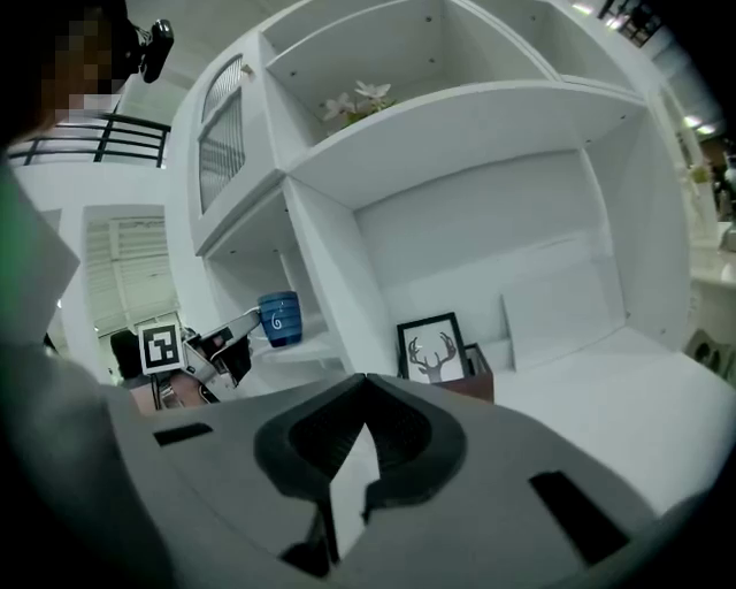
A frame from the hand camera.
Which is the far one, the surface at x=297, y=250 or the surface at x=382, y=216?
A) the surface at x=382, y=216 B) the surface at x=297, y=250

B)

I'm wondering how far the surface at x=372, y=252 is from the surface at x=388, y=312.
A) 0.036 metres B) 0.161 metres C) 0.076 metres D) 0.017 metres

B)

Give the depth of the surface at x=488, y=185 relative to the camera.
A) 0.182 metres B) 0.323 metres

B)

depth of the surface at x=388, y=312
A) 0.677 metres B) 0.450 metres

B)

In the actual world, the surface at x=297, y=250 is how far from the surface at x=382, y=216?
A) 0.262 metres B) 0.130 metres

A)

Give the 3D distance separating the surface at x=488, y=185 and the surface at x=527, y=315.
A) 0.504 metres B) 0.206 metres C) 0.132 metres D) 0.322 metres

D)

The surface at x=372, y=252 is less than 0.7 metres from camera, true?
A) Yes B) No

A)

